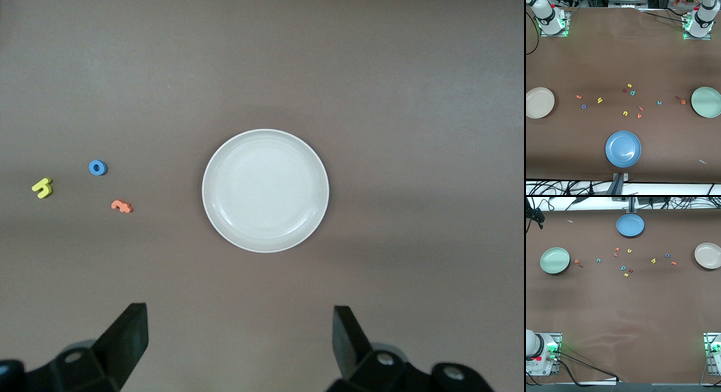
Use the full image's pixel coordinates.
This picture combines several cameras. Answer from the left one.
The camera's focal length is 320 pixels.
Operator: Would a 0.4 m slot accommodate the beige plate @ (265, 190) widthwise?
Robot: yes
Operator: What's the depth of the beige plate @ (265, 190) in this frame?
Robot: approx. 515 mm
